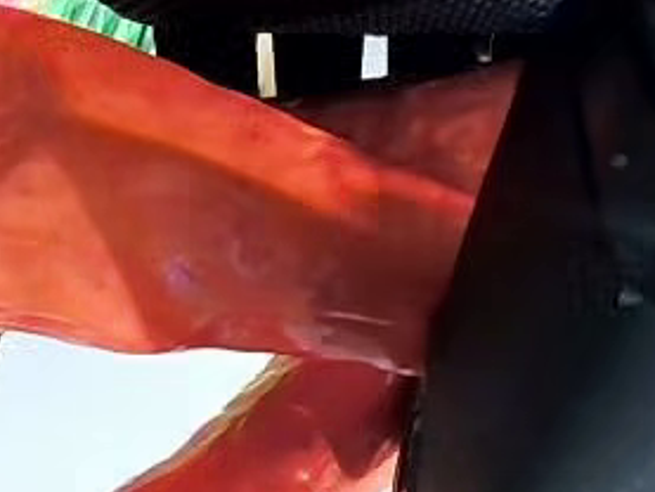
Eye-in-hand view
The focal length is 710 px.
distance from camera to point (467, 329)?
Options: 74 mm | 413 mm | 233 mm | 131 mm
Answer: 74 mm
Tell me the distance from the camera to point (613, 478).
Options: 129 mm | 450 mm | 241 mm | 69 mm
Answer: 69 mm
Are the camera and point (36, 195) less than 100 mm apart?
Options: Yes | No
Answer: Yes
